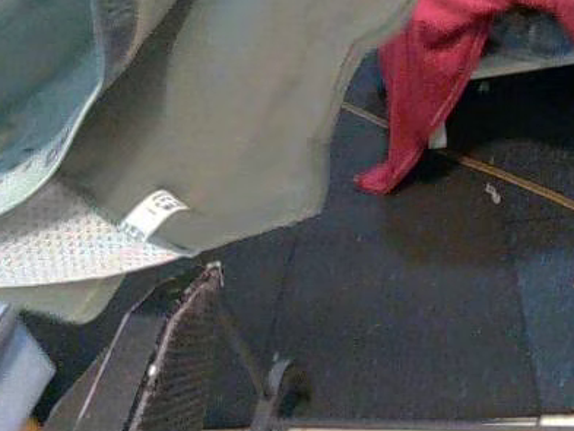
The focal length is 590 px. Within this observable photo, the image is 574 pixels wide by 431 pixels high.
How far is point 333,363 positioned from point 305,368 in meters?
0.05

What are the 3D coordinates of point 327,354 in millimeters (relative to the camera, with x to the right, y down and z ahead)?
(71, 236, 1009)

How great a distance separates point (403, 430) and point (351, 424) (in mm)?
76

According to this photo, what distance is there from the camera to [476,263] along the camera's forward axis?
1.07m

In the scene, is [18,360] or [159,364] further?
[18,360]

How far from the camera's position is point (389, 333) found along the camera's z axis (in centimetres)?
100.3

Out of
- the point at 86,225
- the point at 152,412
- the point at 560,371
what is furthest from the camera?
the point at 560,371

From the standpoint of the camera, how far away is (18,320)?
90.3 cm

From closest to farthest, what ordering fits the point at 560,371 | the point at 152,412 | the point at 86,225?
the point at 152,412, the point at 86,225, the point at 560,371

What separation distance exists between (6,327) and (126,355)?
0.88 m

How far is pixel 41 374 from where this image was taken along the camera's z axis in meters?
0.94

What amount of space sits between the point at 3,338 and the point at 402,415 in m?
0.58

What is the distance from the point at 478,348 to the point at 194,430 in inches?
35.89

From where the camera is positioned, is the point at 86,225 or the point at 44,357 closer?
the point at 86,225

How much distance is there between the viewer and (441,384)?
89.8 cm

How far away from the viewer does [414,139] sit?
1225mm

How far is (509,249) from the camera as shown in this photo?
107.5 centimetres

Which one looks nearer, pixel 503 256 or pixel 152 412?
pixel 152 412

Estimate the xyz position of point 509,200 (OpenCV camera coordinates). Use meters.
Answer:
(0.460, -0.030, 1.181)

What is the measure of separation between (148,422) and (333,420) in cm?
84.2

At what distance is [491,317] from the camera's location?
3.161ft

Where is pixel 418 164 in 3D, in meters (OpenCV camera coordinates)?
(0.312, -0.122, 1.372)

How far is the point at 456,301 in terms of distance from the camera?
1014 mm
